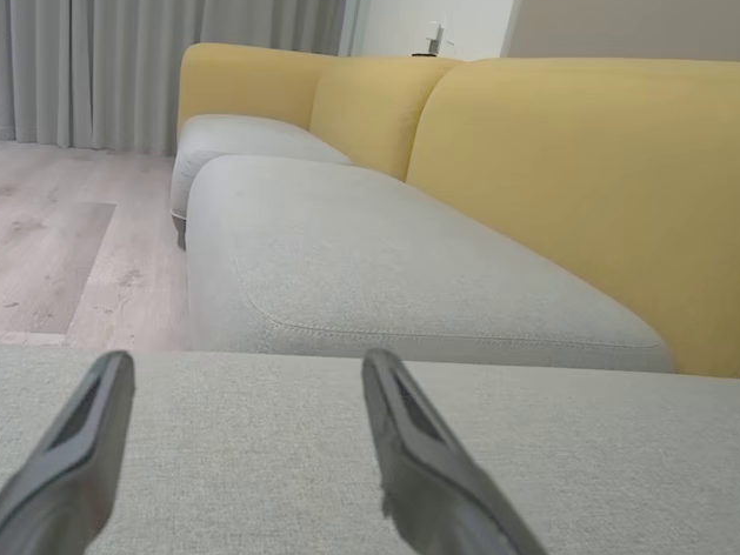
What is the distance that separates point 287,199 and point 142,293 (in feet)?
1.99

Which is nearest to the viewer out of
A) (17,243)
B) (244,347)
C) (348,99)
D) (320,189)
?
(244,347)

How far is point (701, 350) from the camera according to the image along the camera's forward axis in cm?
80.5

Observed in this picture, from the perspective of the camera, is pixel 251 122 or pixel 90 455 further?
pixel 251 122

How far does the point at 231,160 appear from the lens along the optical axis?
4.704 ft

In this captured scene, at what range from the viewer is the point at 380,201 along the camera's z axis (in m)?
1.16

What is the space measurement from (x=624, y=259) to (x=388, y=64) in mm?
1310

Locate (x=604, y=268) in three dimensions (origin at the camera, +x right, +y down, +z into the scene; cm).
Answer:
(35.1, -1.0, 97.5)

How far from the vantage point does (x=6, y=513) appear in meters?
0.06

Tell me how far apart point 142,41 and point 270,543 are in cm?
361.7

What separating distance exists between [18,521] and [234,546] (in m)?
0.20

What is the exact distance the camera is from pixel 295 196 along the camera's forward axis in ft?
3.51

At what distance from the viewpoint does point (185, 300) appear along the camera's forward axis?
143.1 centimetres

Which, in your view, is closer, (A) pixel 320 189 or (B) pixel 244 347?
(B) pixel 244 347

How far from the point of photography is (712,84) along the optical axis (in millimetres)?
882

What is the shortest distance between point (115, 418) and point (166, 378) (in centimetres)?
31.5

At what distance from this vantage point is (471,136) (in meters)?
1.42

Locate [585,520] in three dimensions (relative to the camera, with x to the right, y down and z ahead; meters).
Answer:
(0.109, 0.125, 0.311)

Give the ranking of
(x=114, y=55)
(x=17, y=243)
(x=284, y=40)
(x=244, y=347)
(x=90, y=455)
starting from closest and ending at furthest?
(x=90, y=455) → (x=244, y=347) → (x=17, y=243) → (x=114, y=55) → (x=284, y=40)

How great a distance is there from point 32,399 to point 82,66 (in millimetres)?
3490

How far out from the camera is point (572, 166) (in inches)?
42.63

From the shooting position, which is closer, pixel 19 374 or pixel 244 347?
pixel 19 374

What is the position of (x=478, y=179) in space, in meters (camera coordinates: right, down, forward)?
(0.231, -0.215, 1.375)
